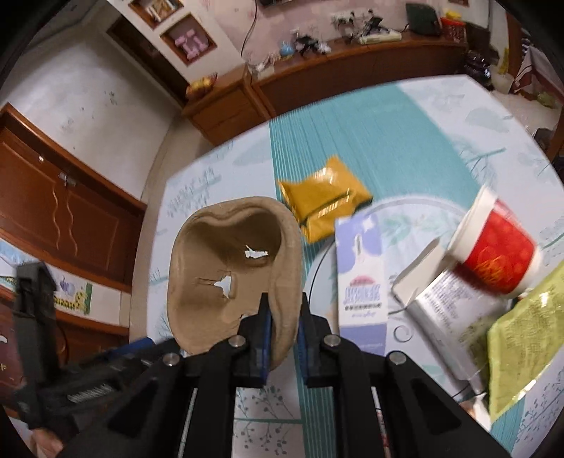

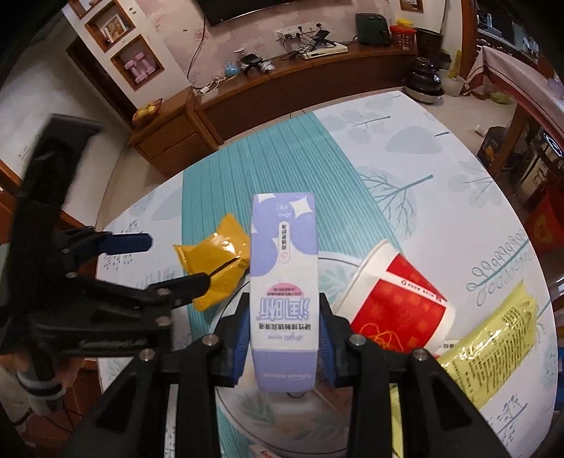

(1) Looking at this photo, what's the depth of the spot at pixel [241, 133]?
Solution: The depth is 140.6 cm.
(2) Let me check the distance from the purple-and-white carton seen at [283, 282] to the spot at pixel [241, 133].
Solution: Roughly 156.4 cm.
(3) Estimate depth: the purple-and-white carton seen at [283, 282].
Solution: I'd say 10.1 cm.
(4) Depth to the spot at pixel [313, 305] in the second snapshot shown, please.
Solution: That's 9.7 cm.
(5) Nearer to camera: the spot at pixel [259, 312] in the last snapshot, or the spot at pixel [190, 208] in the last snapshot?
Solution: Closer: the spot at pixel [259, 312] in the last snapshot
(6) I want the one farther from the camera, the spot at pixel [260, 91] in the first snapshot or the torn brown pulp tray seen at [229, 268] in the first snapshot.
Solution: The spot at pixel [260, 91] in the first snapshot is farther.
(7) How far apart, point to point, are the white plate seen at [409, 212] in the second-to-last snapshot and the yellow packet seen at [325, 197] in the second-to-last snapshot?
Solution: It comes to 8.5 cm.
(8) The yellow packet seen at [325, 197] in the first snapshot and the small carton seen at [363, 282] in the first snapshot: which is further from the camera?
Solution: The yellow packet is the more distant one.
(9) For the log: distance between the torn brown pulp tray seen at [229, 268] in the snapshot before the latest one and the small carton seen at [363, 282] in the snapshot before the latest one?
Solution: That's roughly 9.9 cm.
